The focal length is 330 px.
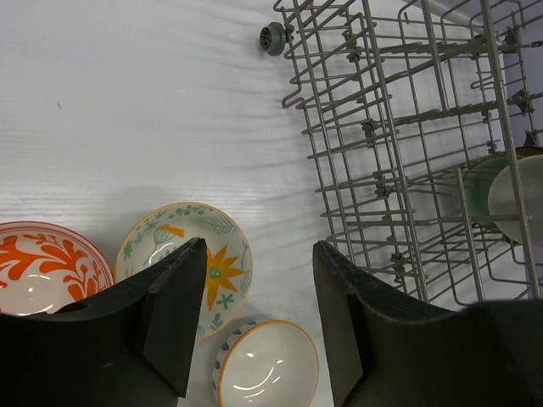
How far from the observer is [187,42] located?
350 millimetres

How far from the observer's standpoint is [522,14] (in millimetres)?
565

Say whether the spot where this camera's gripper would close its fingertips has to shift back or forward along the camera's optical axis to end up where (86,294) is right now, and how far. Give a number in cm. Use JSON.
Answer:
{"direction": "forward", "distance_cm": 12.1}

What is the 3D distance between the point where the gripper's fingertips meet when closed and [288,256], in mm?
248

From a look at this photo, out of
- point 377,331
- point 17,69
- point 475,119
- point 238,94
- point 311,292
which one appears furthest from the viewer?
point 475,119

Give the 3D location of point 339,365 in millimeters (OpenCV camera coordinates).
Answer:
(19, 45, 94)

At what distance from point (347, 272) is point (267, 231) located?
0.283m

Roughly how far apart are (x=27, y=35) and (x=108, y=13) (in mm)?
72

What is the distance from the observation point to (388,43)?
1.605ft

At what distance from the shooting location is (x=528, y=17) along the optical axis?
1.997 ft

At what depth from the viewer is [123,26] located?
319mm

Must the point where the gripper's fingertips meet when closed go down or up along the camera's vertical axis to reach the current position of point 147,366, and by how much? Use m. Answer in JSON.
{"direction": "down", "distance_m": 0.023}

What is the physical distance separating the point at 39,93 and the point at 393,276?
1.483 ft

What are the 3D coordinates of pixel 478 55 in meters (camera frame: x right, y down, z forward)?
(0.367, -0.274, 0.590)

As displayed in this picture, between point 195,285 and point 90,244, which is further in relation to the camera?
point 90,244

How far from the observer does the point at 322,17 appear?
434 millimetres

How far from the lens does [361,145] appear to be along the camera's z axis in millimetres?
435

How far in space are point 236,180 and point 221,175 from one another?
0.017 metres

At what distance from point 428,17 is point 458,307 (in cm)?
47.3

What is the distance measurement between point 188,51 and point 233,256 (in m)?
0.222

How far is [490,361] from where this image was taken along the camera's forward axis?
0.035 m

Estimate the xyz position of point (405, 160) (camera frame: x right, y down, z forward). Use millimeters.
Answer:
(199, -72, 501)

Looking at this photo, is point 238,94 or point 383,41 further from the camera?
point 383,41

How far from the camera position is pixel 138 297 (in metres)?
0.082

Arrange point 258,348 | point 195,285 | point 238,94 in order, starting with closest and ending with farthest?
1. point 195,285
2. point 258,348
3. point 238,94

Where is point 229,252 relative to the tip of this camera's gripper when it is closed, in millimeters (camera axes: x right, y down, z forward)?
(-38, 27, 177)

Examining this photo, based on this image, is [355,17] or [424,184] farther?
[424,184]
